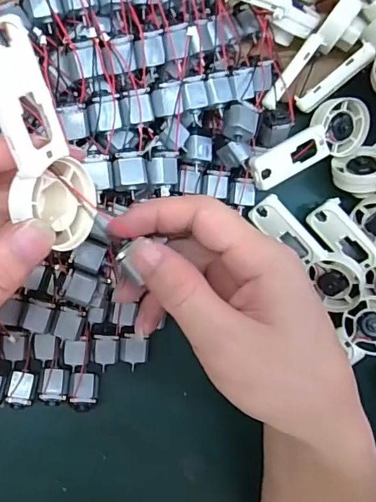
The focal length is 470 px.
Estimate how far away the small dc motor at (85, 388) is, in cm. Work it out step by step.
Edge pixels: (83, 371), (83, 409)
Physical span ≈ 2.5 cm
Apparent span = 409 - 371 = 38 px
Depth = focal length × physical span / apparent span = 470 × 2.5 / 38 = 30.9 cm
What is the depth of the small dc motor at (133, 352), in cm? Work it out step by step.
Edge pixels: (132, 334), (132, 366)
Physical span ≈ 2.2 cm
Apparent span = 366 - 334 = 32 px
Depth = focal length × physical span / apparent span = 470 × 2.2 / 32 = 32.3 cm
